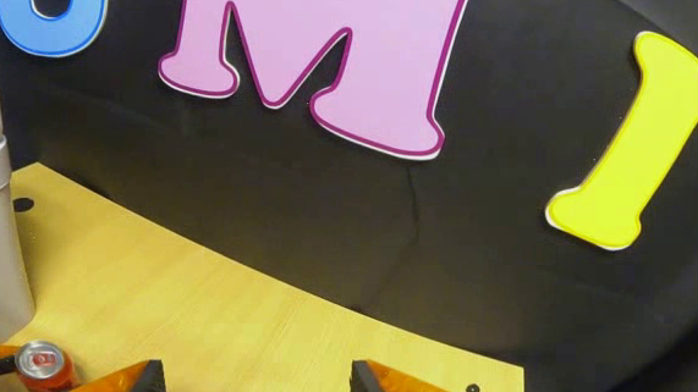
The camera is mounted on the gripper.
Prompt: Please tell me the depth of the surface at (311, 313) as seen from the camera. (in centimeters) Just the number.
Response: 59.5

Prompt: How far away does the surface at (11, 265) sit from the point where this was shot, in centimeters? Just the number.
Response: 32.7

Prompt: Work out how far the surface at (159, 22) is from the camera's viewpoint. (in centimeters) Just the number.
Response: 40.1

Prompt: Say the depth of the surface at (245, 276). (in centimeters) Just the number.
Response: 62.0

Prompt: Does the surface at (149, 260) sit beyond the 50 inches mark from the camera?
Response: no

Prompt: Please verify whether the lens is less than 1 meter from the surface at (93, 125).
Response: yes

